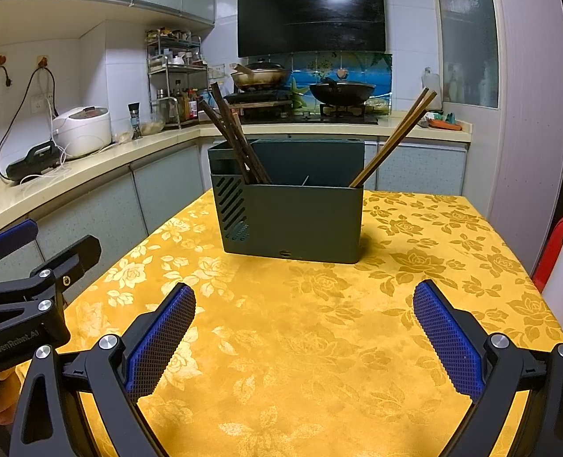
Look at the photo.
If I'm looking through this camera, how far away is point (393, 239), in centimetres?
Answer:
42.1 centimetres
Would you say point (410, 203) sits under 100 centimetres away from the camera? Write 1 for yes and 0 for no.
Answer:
1
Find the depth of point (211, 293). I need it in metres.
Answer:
0.339 metres
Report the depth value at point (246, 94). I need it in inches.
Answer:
47.1 inches
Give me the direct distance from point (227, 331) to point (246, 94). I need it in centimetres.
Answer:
119.2 centimetres
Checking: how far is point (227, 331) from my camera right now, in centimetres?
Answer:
28.0 centimetres
